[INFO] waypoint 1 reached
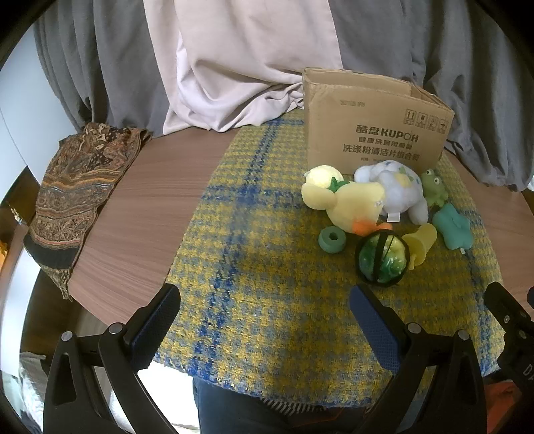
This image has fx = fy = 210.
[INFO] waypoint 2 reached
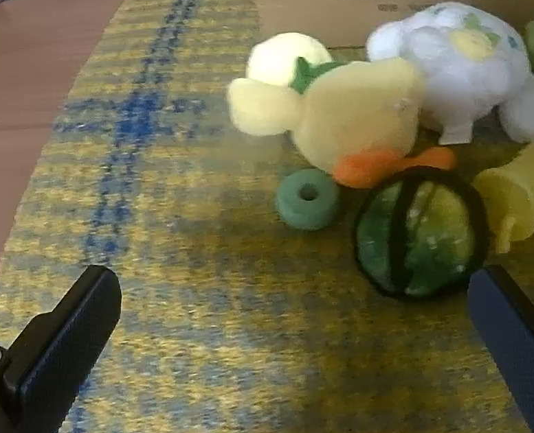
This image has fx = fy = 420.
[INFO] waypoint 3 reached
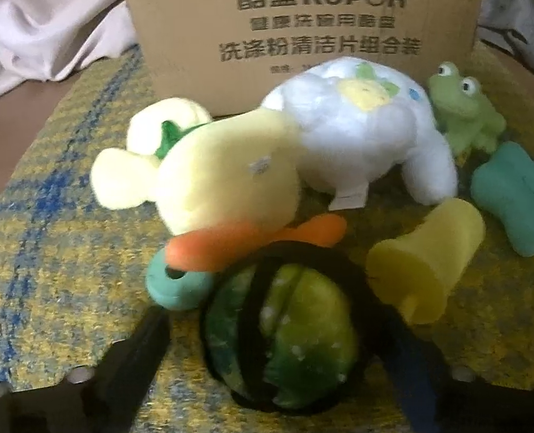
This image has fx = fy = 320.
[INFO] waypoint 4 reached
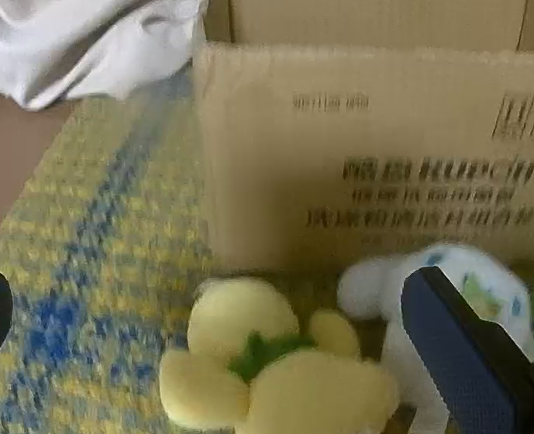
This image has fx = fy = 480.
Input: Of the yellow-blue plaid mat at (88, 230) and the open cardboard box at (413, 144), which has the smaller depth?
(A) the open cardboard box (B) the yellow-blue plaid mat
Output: (A)
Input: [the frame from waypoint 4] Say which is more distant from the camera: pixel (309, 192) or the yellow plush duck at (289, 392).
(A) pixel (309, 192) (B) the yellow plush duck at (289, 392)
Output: (A)
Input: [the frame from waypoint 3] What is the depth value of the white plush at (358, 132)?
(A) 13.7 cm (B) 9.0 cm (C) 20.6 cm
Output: (A)
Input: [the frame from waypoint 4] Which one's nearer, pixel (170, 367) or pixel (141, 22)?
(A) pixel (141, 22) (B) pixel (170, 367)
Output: (B)
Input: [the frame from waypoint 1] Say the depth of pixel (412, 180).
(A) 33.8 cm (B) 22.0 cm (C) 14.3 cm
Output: (B)
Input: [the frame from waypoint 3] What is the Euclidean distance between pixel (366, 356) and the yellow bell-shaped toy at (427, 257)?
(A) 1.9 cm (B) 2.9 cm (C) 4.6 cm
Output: (C)
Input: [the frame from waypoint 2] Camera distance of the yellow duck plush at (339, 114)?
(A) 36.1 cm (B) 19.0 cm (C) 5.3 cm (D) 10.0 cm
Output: (B)
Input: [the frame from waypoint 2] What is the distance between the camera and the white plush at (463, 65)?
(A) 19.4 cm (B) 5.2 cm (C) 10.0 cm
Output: (A)
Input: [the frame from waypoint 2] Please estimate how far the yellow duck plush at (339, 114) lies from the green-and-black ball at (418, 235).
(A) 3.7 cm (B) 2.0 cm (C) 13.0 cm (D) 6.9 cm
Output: (D)
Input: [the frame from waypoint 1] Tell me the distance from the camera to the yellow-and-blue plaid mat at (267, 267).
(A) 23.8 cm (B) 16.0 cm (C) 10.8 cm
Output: (A)
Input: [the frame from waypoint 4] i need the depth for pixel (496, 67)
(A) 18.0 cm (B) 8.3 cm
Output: (A)
